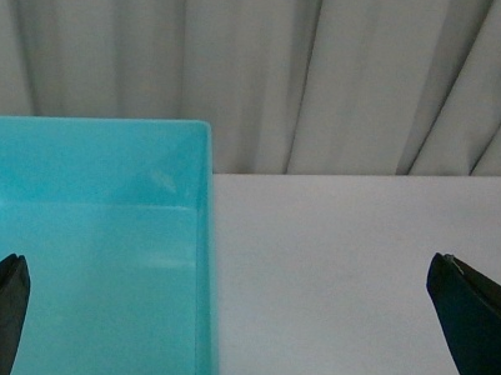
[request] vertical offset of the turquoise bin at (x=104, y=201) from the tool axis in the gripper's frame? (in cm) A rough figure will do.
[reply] down: 23 cm
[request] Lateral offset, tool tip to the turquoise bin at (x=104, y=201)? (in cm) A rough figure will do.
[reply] left: 8 cm
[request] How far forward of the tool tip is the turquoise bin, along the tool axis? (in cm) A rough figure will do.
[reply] approximately 35 cm
